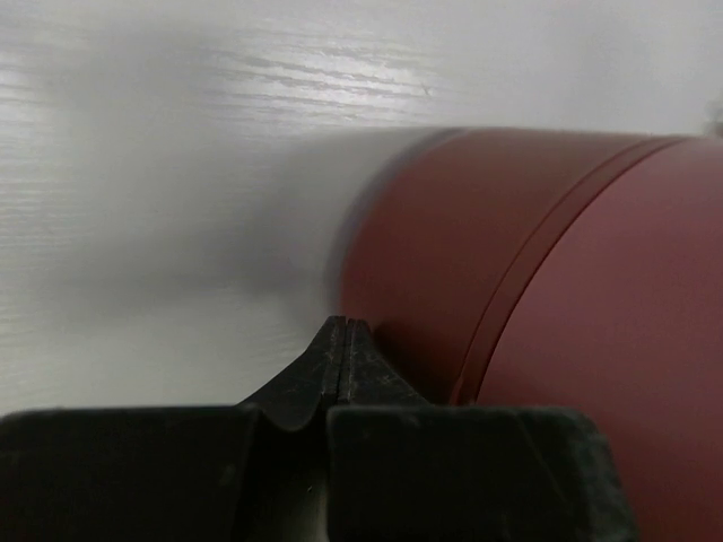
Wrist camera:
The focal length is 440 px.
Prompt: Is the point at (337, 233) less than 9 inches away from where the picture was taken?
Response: Yes

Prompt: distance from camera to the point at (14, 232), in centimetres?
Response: 13.2 centimetres

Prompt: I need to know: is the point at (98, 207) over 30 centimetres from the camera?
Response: No

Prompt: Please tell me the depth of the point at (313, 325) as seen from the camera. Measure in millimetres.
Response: 194 millimetres

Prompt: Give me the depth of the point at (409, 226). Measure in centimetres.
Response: 15.2 centimetres

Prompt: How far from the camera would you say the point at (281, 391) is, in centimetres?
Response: 8.5 centimetres

